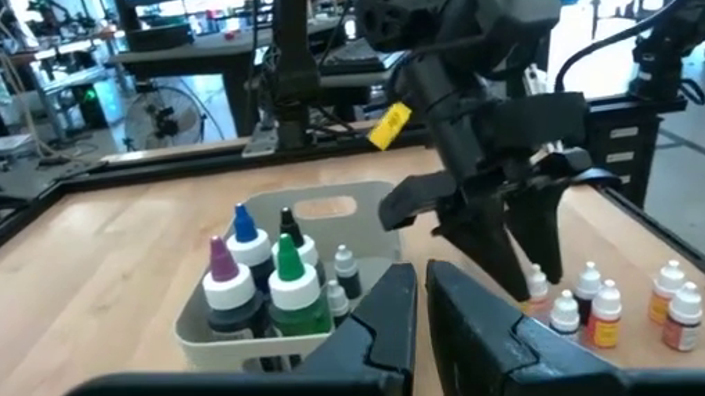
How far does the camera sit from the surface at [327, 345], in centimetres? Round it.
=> 7 centimetres
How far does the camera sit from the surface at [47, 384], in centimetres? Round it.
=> 35 centimetres
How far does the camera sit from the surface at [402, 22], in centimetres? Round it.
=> 33 centimetres
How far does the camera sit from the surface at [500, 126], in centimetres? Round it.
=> 30 centimetres
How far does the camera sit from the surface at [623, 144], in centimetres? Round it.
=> 73 centimetres
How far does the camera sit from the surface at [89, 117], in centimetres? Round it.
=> 393 centimetres
